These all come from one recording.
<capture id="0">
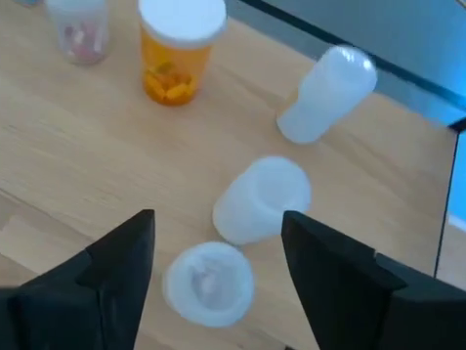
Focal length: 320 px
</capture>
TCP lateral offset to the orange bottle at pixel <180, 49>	0.015 m to the left.
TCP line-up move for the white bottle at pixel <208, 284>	0.003 m to the left / 0.026 m down.
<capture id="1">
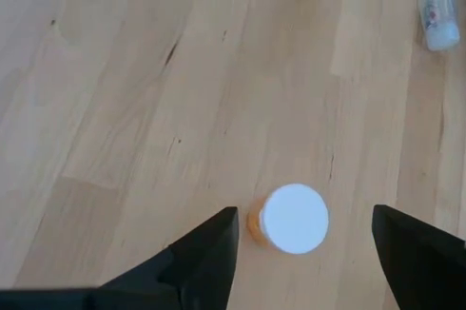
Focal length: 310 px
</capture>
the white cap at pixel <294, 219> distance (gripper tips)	0.092 m.
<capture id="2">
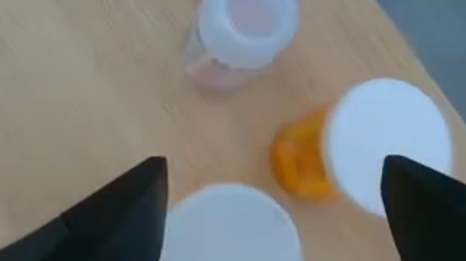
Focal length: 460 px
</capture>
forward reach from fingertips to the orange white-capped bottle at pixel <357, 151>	0.036 m.
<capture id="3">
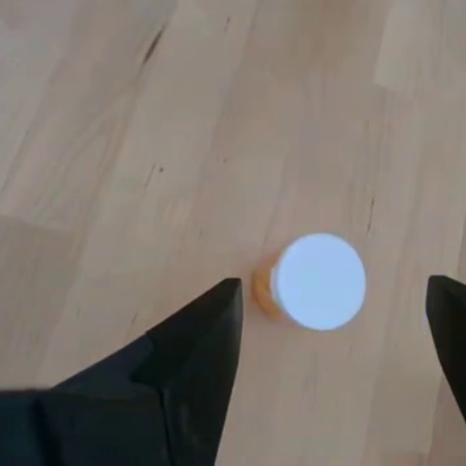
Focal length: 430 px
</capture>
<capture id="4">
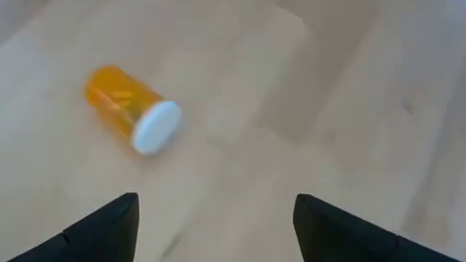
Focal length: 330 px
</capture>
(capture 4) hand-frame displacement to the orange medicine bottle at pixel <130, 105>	0.051 m to the left / 0.009 m up / 0.141 m forward.
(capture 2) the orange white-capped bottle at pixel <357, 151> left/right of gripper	Right.
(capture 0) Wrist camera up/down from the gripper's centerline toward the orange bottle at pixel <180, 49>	Up.
